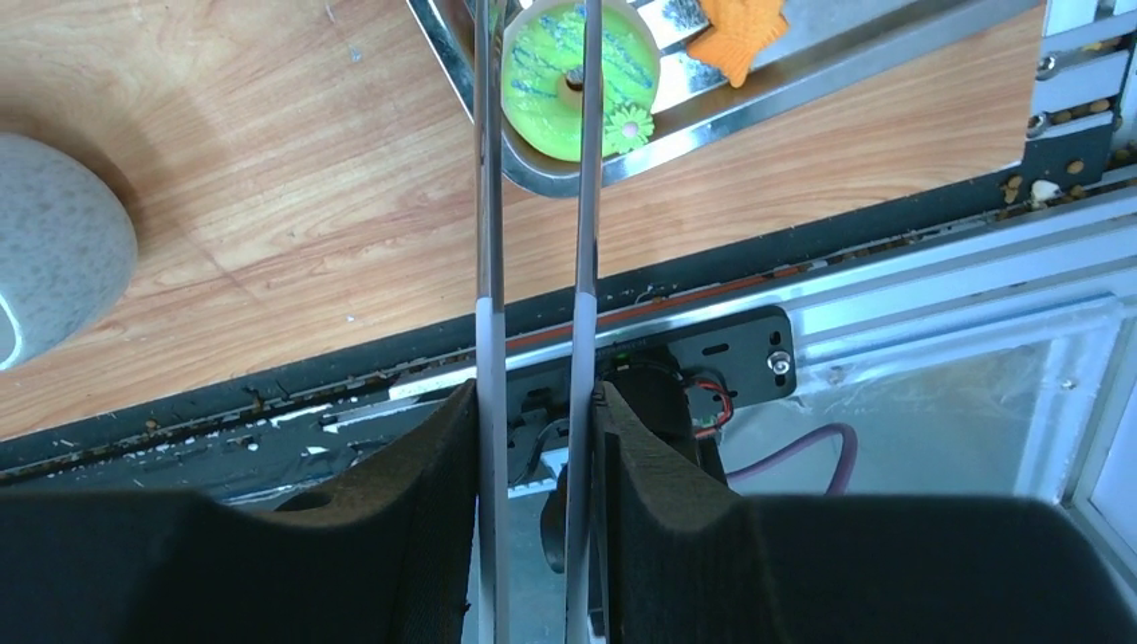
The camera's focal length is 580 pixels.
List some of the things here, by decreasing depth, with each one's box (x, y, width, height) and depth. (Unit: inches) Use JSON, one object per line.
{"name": "metal tray", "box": [408, 0, 630, 197], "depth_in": 9.8}
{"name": "gray speckled cup", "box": [0, 133, 137, 237], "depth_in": 9.5}
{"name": "green donut", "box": [501, 0, 159, 162], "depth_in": 8.7}

